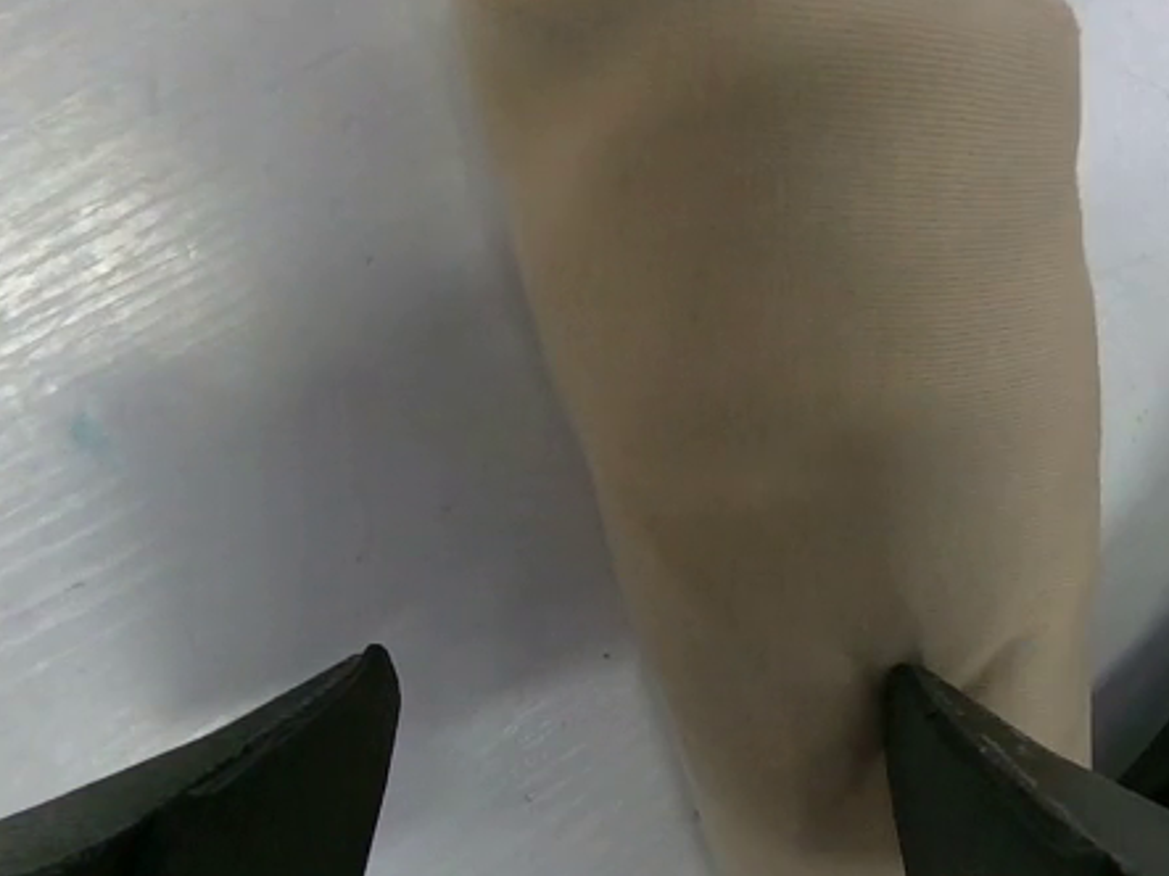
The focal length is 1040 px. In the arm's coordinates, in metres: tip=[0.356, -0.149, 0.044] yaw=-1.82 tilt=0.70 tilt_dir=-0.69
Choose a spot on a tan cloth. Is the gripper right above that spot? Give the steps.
Tan cloth: at (785, 141)
Going straight down, the gripper lands at: (583, 618)
Gap right in the picture ≈ 0.015 m
Gap up in the picture ≈ 0.073 m
Picture right, in the arm's axes = (cos(yaw), sin(yaw)) = (cos(-1.82), sin(-1.82)) = (-0.247, -0.969)
Picture up, in the arm's axes = (-sin(yaw), cos(yaw)) = (0.969, -0.247)
Move = gap right × picture right + gap up × picture up = 0.015 × (-0.247, -0.969) + 0.073 × (0.969, -0.247) = (0.067, -0.033) m
Target = tip + move = (0.356, -0.149) + (0.067, -0.033) = (0.423, -0.182) m
Length of the move = √(0.067² + (-0.033)²) = 0.075 m
Lined up (within 0.02 m)? 0.075 ≥ 0.02, so no
